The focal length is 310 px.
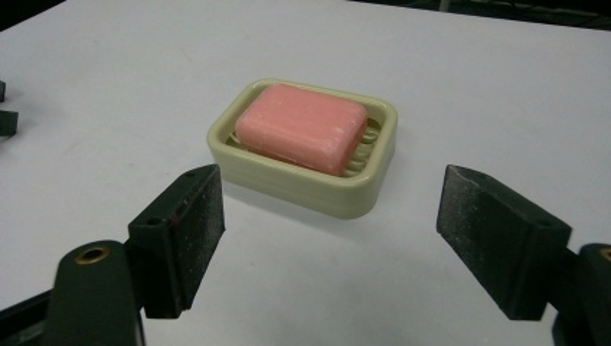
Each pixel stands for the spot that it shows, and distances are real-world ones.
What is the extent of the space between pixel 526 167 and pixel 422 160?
70 millimetres

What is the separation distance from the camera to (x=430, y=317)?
6.45 inches

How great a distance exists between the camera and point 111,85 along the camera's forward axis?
0.331m

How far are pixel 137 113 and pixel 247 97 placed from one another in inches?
4.95

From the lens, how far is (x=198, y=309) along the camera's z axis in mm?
178

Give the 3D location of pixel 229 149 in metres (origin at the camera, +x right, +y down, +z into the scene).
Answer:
(-0.050, -0.016, 0.208)

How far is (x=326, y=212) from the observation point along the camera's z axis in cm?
20.6

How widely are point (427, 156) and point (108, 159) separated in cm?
25.7

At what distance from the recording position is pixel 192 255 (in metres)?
0.078

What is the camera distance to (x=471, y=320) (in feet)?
0.528

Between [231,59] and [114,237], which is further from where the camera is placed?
[231,59]

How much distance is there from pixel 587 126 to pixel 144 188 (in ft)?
1.110

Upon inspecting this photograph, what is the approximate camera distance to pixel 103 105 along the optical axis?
0.310m

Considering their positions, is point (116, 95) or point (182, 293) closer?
point (182, 293)

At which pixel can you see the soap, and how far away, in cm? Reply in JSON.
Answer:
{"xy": [303, 127], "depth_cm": 19.7}

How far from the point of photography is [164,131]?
27.7 cm

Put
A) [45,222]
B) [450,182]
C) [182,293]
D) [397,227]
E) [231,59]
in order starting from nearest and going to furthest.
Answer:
1. [182,293]
2. [450,182]
3. [397,227]
4. [45,222]
5. [231,59]

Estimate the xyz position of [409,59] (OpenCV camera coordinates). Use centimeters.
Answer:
(10.4, -11.2, 31.0)
